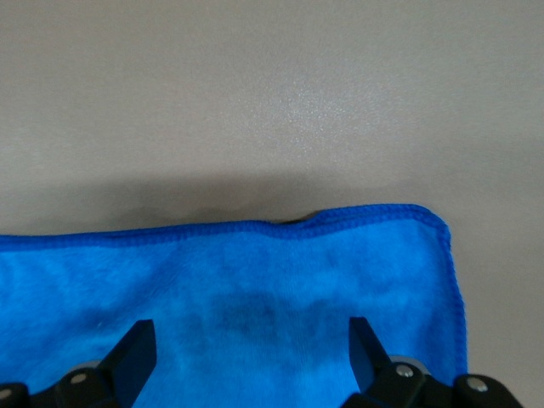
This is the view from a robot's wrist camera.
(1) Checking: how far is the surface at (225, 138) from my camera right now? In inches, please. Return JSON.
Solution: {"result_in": 6.5}
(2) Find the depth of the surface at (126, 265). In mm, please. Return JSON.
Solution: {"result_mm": 169}
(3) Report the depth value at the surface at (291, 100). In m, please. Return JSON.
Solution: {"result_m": 0.165}
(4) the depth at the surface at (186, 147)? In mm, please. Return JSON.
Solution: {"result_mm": 166}
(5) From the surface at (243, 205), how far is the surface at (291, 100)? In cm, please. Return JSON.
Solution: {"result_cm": 5.8}
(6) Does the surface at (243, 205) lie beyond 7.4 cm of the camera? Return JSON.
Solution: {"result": true}
